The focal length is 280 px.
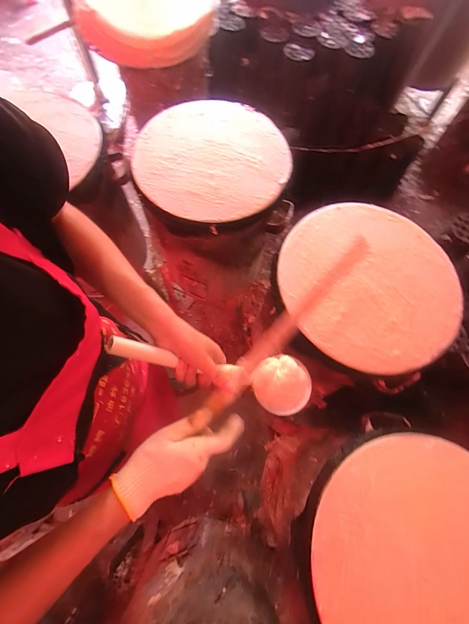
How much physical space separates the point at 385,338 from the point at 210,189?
1.607ft

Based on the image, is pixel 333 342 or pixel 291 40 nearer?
pixel 333 342

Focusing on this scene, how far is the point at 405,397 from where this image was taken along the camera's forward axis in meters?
0.884

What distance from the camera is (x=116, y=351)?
31.9cm

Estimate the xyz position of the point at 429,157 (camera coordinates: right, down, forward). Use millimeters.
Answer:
(1032, -817, 1498)

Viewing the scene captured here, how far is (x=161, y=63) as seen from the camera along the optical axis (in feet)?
2.569

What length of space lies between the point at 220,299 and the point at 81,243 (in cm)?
72.6

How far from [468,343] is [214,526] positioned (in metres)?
0.867

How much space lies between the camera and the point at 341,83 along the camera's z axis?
3.438ft

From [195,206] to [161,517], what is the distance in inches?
45.77

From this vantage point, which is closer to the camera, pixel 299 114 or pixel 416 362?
pixel 416 362

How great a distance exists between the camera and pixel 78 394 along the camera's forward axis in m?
0.259

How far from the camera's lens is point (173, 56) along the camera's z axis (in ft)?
2.569

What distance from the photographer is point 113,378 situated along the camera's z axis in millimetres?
400

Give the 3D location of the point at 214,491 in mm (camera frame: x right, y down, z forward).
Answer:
(-84, 732, 1130)

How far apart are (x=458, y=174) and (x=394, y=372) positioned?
1.531 m

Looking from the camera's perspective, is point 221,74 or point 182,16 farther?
point 221,74

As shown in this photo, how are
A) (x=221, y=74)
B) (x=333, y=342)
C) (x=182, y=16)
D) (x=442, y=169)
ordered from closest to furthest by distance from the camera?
(x=333, y=342)
(x=182, y=16)
(x=221, y=74)
(x=442, y=169)

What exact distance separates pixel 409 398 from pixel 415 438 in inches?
17.31

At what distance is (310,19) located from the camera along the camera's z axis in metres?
0.968

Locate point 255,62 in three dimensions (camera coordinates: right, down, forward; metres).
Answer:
(0.080, -0.962, 1.073)

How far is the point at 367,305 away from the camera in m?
0.559

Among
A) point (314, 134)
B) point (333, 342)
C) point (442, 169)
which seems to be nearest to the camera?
point (333, 342)
